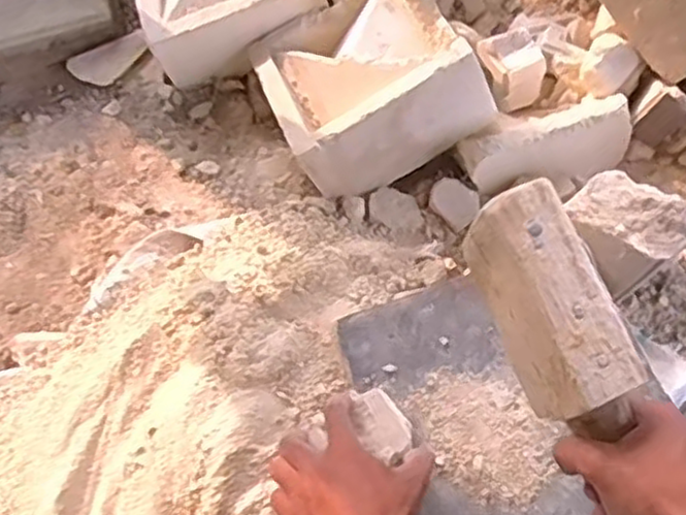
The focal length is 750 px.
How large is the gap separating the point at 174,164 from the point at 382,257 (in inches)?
10.71

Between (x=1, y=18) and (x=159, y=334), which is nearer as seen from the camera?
(x=159, y=334)

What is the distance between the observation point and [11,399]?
0.718 m

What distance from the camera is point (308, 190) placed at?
2.643ft

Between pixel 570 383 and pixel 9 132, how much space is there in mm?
733

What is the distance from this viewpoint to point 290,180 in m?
0.815

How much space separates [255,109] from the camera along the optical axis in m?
0.871

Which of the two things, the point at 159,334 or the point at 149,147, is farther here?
the point at 149,147

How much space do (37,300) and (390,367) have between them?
1.293 ft

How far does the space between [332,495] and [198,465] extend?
0.148 meters

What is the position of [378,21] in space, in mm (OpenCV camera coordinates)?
(37, -244, 794)

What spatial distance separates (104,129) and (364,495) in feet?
1.884

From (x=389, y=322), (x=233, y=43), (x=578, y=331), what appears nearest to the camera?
(x=578, y=331)

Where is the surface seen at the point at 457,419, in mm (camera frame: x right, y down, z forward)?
(96, 136, 613)

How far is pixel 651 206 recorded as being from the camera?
666 mm

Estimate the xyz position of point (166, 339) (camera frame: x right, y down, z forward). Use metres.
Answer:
(-0.161, 0.076, 0.694)

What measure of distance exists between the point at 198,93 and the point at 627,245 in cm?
51.7

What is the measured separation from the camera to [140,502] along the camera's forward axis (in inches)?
23.86

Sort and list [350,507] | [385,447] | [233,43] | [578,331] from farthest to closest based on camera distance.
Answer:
[233,43], [385,447], [350,507], [578,331]

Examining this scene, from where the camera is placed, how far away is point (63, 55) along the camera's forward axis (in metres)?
0.919

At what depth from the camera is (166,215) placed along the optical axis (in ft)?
2.654

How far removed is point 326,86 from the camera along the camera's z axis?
2.619 ft

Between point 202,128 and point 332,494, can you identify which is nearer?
point 332,494
